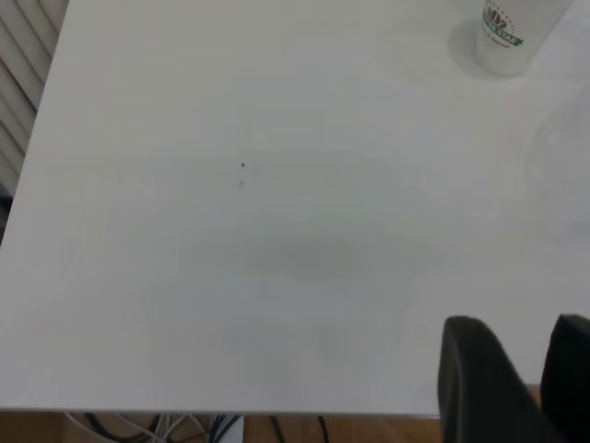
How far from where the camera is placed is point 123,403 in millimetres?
460

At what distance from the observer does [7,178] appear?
0.97m

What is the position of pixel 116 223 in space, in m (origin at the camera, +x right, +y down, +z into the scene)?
(-0.174, -0.004, 0.533)

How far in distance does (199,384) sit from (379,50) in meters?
0.40

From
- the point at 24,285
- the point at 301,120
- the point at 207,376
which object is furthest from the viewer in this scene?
the point at 301,120

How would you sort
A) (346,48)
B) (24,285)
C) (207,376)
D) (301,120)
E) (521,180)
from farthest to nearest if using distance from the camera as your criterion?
(346,48), (301,120), (521,180), (24,285), (207,376)

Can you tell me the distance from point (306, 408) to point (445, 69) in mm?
381

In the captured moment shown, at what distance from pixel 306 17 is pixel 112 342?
41.0 centimetres

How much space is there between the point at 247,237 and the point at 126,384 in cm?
16.2

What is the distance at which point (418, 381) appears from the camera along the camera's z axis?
46.3 cm

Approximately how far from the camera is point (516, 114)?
0.58 meters

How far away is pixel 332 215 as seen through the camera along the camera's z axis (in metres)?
0.53

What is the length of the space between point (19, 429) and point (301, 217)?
3.721 feet

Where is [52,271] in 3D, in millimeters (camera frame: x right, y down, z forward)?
(-224, 39, 513)

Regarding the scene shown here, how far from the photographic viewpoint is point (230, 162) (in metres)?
0.56

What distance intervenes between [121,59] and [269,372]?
38.2 centimetres

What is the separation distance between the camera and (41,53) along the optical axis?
0.77m

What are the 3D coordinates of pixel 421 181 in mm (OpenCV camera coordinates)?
(117, -45, 547)

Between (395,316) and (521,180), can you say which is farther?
(521,180)

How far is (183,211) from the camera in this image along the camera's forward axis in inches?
21.17

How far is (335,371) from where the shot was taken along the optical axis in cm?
46.8

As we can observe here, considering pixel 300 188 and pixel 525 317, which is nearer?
pixel 525 317

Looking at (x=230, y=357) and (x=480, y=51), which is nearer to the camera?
(x=230, y=357)
